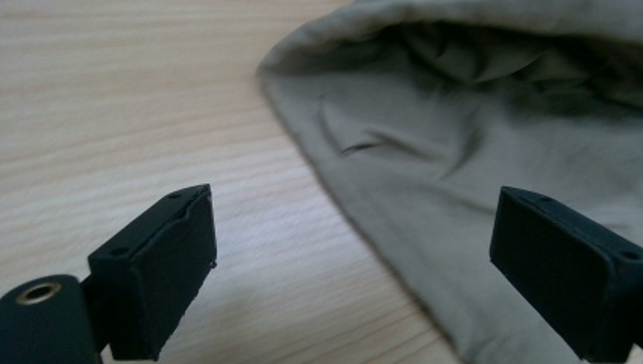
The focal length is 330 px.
Q1. Depth to pixel (226,164), please. Measure in inches. Digits only.
A1. 5.4

Q2. How far do you reckon pixel (226,164) is from pixel (454,244)? Measure in inches. Digits only.
A2. 3.9

Q3. distance camera pixel (94,213)
Measure in inches. Digits only.
A3. 4.8

Q4. Which is nearer in depth, pixel (172,279) or pixel (399,15)?
A4. pixel (172,279)

Q5. is pixel (505,163) nearer to camera compared to pixel (454,244)
A5. nope

Q6. Pixel (373,184) — depth? Measure in inches. Digits only.
A6. 5.6

Q7. How far would I have to move to get from pixel (172,279) to pixel (373,184) in a straight line? Measure in inches. Digits only.
A7. 3.6

